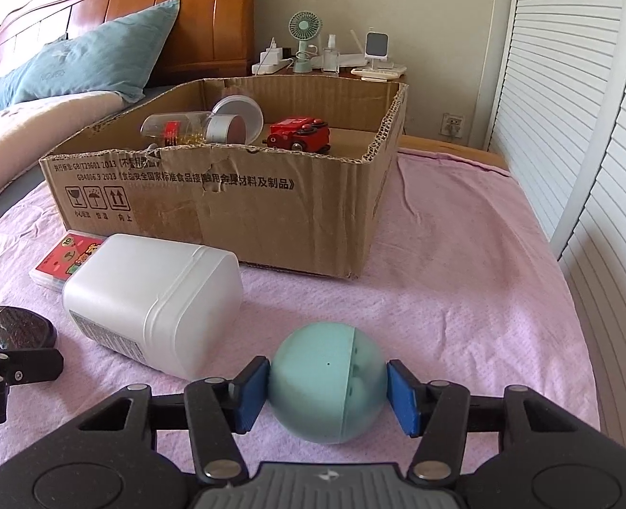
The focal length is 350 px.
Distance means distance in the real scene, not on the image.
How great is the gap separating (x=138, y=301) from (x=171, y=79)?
3.898 feet

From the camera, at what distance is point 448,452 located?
0.189ft

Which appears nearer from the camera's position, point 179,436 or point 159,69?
point 179,436

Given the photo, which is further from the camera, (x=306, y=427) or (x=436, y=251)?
(x=436, y=251)

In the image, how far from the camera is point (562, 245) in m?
0.491

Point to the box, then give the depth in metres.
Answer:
[264,205], 0.183 metres

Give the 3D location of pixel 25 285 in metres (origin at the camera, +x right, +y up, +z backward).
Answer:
(-0.225, -0.018, -0.210)

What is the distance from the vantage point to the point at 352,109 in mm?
370

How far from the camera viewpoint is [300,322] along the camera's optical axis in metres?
0.185

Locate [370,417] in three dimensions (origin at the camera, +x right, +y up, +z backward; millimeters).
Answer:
(19, -55, -111)

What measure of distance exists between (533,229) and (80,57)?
127.2cm

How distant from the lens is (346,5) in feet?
3.278

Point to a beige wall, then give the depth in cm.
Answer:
[436,14], 95.1 cm

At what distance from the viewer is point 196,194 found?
7.50 inches

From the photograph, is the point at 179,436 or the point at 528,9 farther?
the point at 528,9

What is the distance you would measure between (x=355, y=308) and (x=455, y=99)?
3.970ft

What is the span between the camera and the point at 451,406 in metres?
0.077

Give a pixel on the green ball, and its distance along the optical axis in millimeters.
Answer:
(326, 382), 110 millimeters

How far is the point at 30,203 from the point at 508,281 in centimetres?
47.4

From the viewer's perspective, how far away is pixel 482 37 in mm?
954
